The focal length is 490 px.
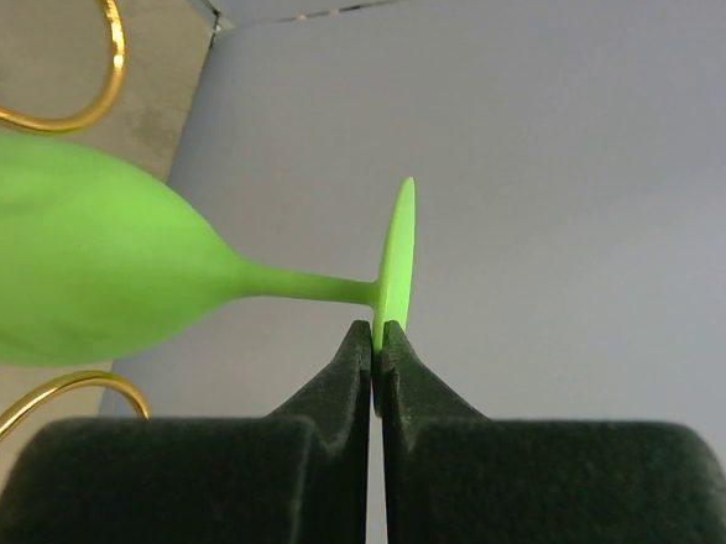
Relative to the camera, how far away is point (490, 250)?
0.396 metres

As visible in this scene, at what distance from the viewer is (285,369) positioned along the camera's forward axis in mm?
438

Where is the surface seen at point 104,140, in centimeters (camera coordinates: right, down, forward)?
(-23.7, -12.1, 44.9)

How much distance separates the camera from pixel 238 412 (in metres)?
0.443

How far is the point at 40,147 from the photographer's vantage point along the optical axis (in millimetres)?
152

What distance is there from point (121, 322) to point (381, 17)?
47.5 cm

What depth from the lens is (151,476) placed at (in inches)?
1.27

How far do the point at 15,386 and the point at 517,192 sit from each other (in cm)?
43.9

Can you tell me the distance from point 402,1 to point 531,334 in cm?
37.8

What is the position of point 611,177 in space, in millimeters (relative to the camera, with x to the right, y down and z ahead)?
(196, -74, 373)

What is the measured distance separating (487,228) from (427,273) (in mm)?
63

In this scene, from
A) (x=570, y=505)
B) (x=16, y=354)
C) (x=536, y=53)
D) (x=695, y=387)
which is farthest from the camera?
(x=536, y=53)

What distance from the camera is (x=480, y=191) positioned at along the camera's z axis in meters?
0.414

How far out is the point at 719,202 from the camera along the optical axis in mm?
337

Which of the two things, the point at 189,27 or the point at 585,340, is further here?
the point at 189,27

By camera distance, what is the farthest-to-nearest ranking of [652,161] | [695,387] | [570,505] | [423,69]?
[423,69]
[652,161]
[695,387]
[570,505]

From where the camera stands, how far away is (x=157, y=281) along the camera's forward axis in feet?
0.490

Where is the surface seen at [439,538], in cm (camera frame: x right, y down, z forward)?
(0.5, 1.7, 3.0)

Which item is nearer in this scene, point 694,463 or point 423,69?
point 694,463

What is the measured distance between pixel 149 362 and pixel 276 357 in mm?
144

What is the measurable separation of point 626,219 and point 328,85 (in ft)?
1.068

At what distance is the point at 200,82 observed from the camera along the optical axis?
56.5 centimetres

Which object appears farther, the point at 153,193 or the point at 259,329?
the point at 259,329
